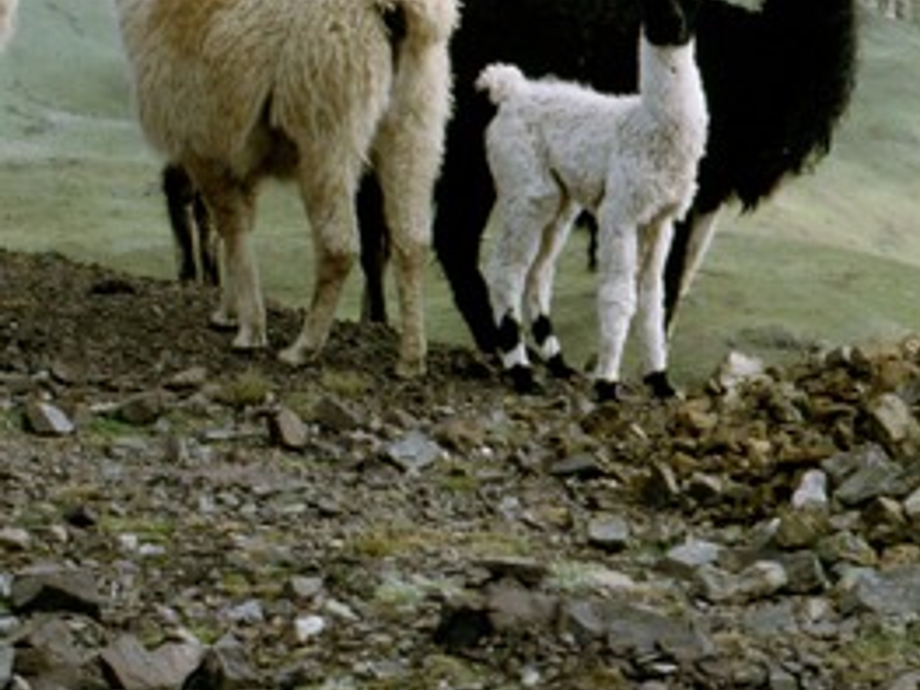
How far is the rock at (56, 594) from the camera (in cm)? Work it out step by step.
Endpoints: (9, 592), (103, 597)
True size: about 34.6 cm
Apparent size = sqrt((103 - 9)^2 + (597 - 592)^2) = 94 px
Focal length: about 1990 px
Distance from the camera = focal length * true size / apparent size = 1990 * 34.6 / 94 = 732.5 cm
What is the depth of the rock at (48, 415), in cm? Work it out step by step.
Endpoints: (22, 422), (73, 422)
True size: about 27.9 cm
Apparent size = 73 - 22 = 51 px
Distance from the camera = focal length * true size / apparent size = 1990 * 27.9 / 51 = 1088.6 cm
